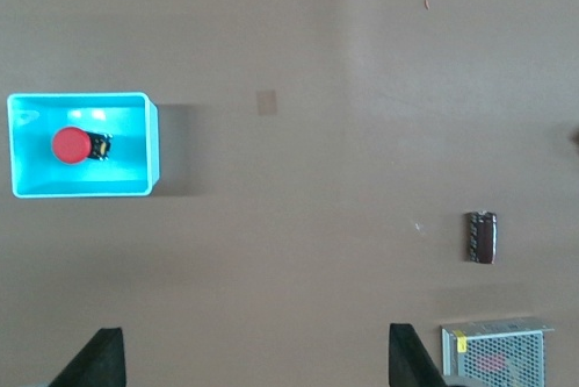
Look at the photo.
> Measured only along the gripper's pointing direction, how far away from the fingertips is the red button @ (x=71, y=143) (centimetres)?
That'd be 30.1 centimetres.
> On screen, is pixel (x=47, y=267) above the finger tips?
Yes.
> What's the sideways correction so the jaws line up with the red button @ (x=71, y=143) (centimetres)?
21.2 centimetres to the left, approximately.
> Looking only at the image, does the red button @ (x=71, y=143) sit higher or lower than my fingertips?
In the image, the red button @ (x=71, y=143) appears higher than the fingertips.
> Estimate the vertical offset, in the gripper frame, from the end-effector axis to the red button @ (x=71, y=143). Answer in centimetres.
It's 6.0 centimetres up.
